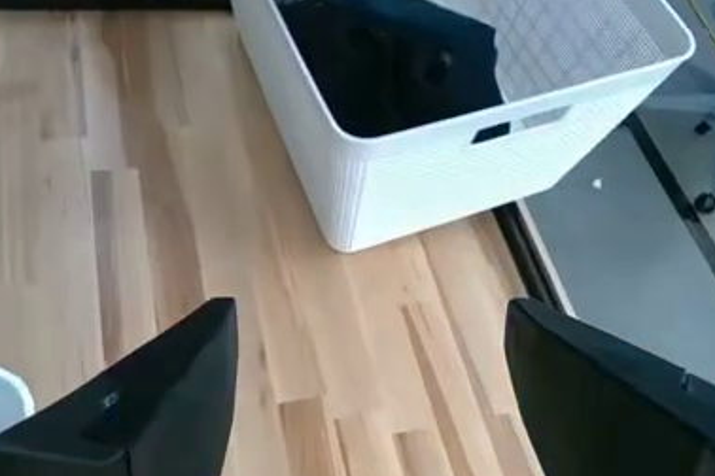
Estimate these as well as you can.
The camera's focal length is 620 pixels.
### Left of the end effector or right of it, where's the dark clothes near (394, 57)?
From what I can see, right.

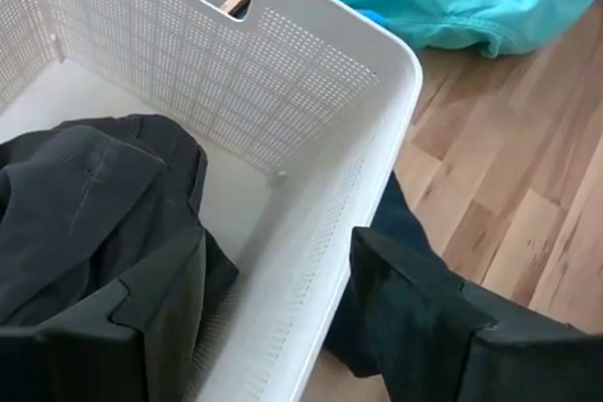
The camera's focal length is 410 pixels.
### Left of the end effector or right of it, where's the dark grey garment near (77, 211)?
From what I can see, left.

